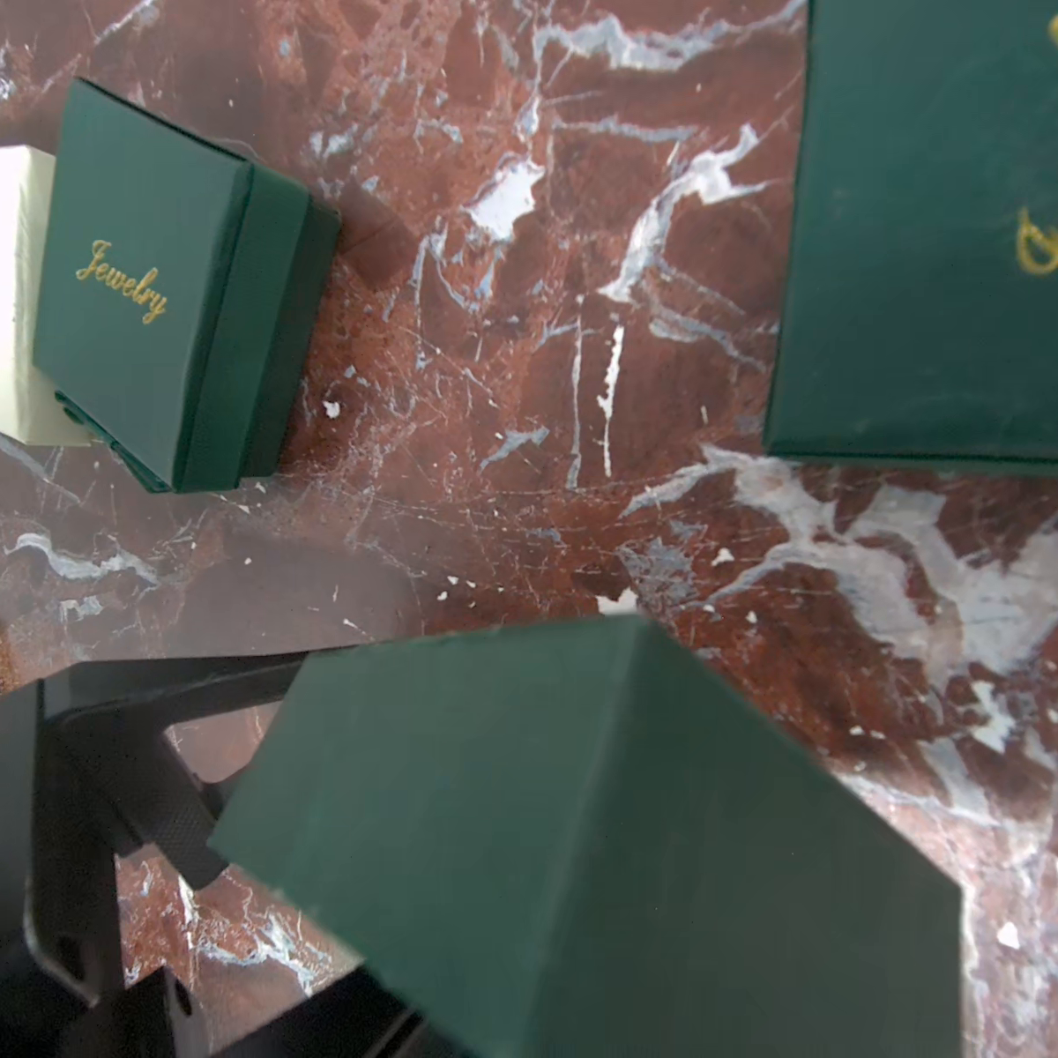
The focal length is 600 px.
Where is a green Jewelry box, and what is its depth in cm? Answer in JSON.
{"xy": [191, 244], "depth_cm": 15.4}
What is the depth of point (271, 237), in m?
0.156
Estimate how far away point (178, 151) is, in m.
0.153
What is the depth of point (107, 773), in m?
0.140
